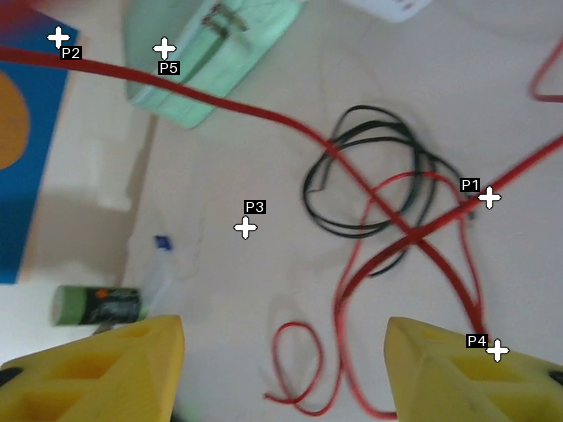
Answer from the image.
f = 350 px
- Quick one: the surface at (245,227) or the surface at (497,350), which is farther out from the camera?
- Looking at the surface at (497,350) and the surface at (245,227), the one further back is the surface at (245,227).
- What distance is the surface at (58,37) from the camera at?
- The surface at (58,37) has a depth from the camera of 538 mm.
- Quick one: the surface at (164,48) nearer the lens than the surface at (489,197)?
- No.
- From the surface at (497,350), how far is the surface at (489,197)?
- Measured point to point, the surface at (497,350) and the surface at (489,197) are 163 mm apart.
